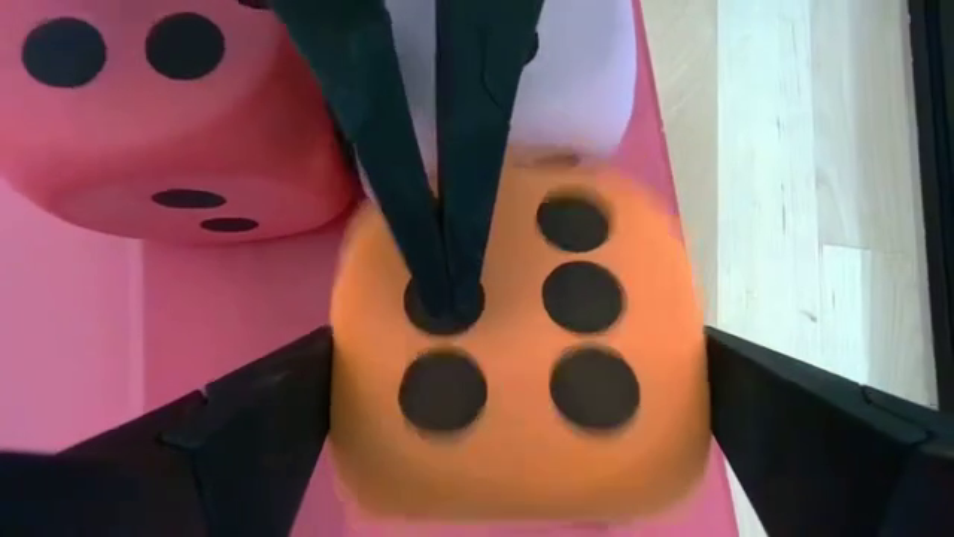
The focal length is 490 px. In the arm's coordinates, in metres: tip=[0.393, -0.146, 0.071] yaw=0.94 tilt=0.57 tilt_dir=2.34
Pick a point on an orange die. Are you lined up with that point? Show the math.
Orange die: pixel (515, 351)
Where the gripper would land: (521, 348)
Error right in the picture ≈ -0.003 m
Error up in the picture ≈ -0.001 m
Picture right, in the arm's axes = (cos(yaw), sin(yaw)) = (cos(0.94), sin(0.94)) = (0.590, 0.808)
Picture up, in the arm's axes = (-sin(yaw), cos(yaw)) = (-0.808, 0.590)
Move = error right × picture right + error up × picture up = -0.003 × (0.590, 0.808) + (-0.001) × (-0.808, 0.590) = (-0.001, -0.003) m
New position = tip + move = (0.393, -0.146) + (-0.001, -0.003) = (0.392, -0.149) m
Distance to move = √((-0.001)² + (-0.003)²) = 0.003 m
Lined up (within 0.02 m)? 0.003 < 0.02, so yes
